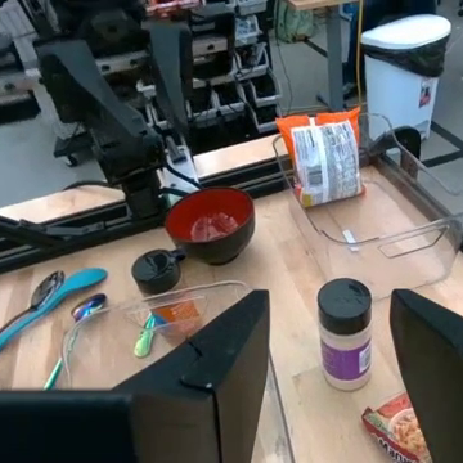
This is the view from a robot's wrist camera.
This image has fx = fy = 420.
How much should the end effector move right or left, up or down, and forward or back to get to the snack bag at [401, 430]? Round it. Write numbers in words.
eight centimetres right / twenty centimetres down / fifteen centimetres forward

